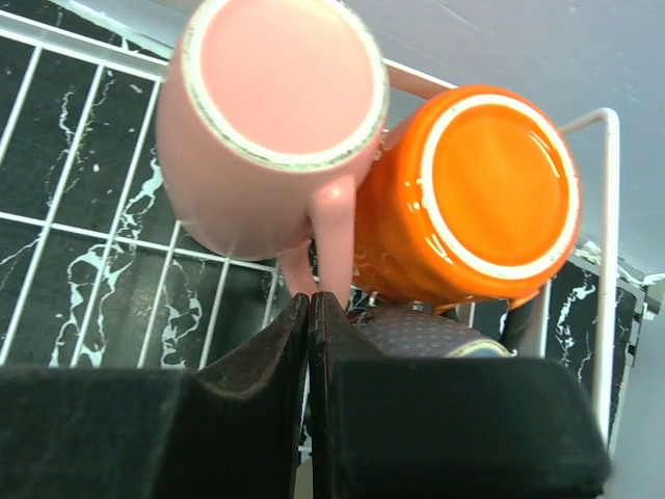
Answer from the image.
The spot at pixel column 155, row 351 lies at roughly 0.23 m from the camera.
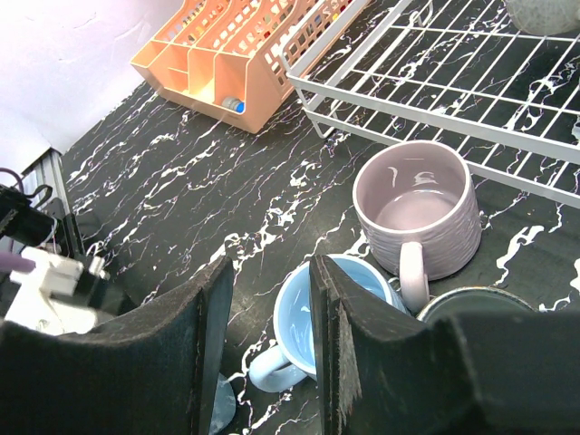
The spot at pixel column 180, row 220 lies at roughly 0.51 m from the camera.
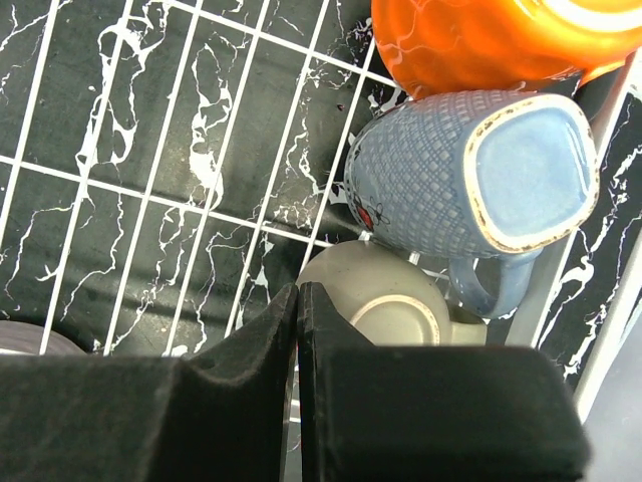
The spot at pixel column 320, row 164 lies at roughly 0.23 m from the camera.
